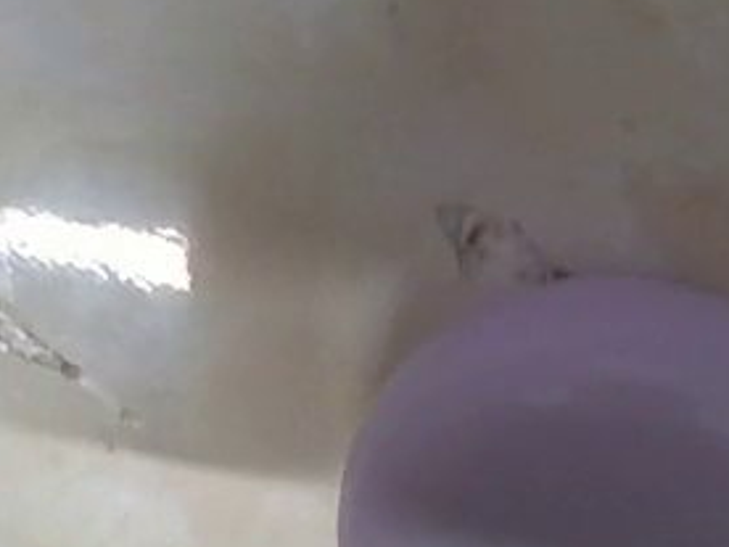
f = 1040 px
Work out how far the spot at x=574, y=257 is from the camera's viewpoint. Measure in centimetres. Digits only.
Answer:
9.3
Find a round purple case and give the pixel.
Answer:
x=619, y=529
